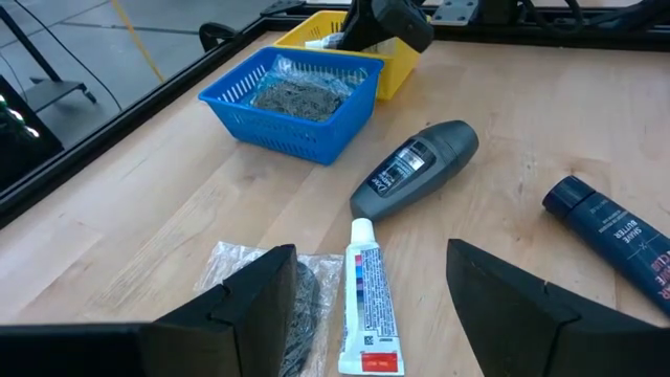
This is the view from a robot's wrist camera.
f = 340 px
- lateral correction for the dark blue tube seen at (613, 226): right
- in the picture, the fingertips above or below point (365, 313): above
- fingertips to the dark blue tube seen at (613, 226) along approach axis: 3.7 in
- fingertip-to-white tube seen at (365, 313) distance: 4.6 in
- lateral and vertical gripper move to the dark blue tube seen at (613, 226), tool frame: 6.4 in to the right and 1.4 in down
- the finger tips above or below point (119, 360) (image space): above
